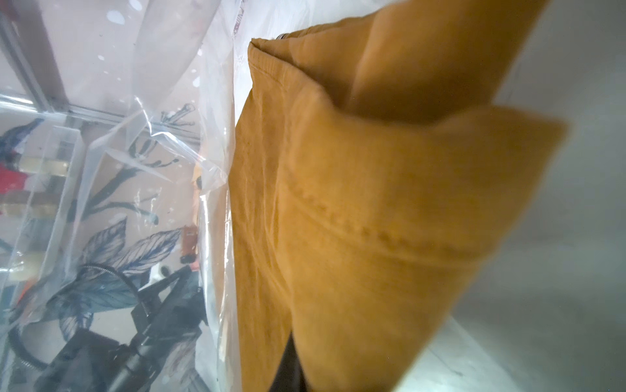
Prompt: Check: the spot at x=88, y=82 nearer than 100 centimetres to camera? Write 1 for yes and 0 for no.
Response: 1

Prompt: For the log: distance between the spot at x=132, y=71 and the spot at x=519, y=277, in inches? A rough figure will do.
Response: 33 inches

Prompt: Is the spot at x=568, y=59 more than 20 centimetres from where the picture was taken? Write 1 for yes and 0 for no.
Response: 0

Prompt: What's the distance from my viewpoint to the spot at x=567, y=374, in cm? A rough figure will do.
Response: 8 centimetres

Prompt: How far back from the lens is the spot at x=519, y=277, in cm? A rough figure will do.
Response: 9 centimetres

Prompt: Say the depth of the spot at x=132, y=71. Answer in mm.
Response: 593 millimetres

